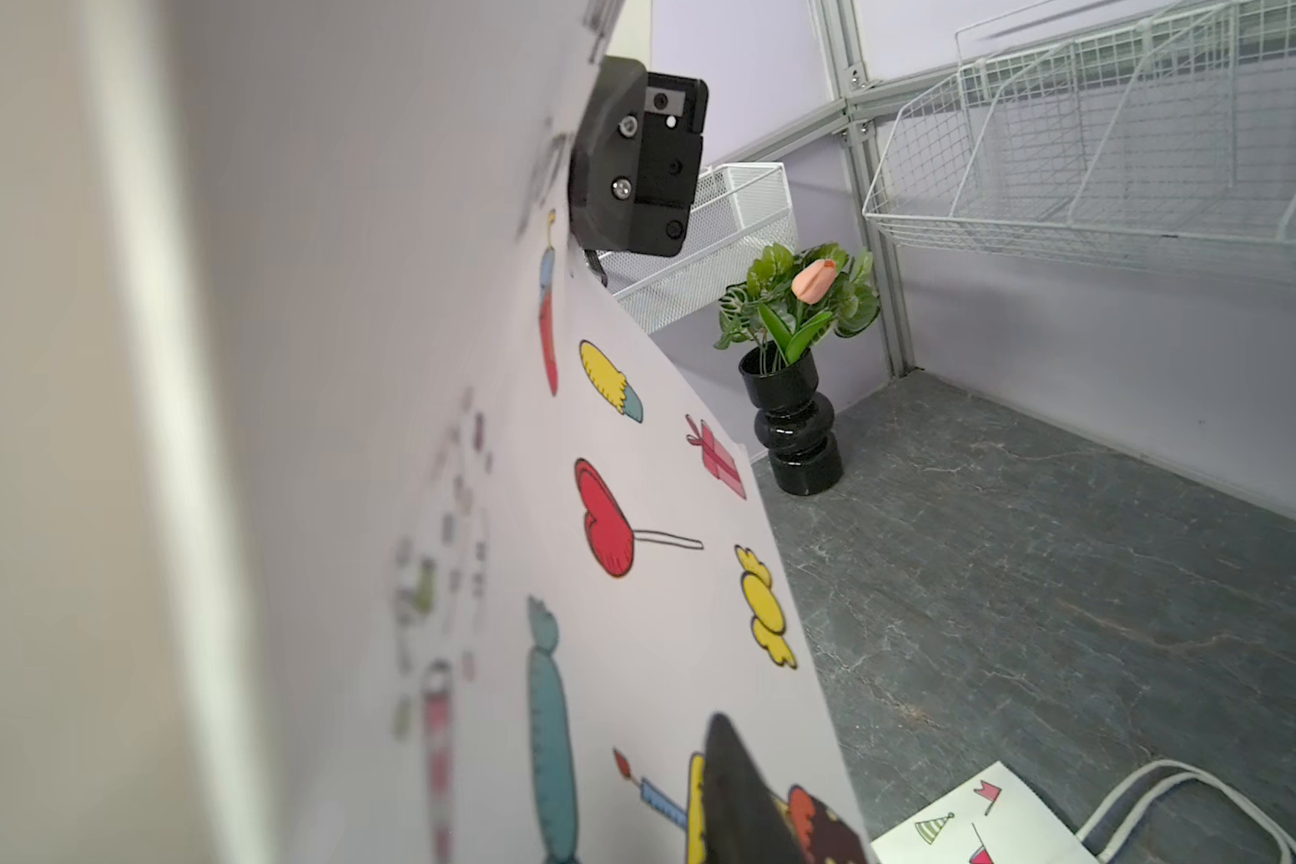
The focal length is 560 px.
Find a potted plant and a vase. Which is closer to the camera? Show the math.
Potted plant: pixel (808, 295), depth ~ 58.2 cm
Vase: pixel (797, 413), depth ~ 70.3 cm
Comparison: 58.2 < 70.3
Closer: potted plant
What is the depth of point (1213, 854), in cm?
34.5
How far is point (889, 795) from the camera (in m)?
0.441
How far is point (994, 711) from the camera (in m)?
0.457
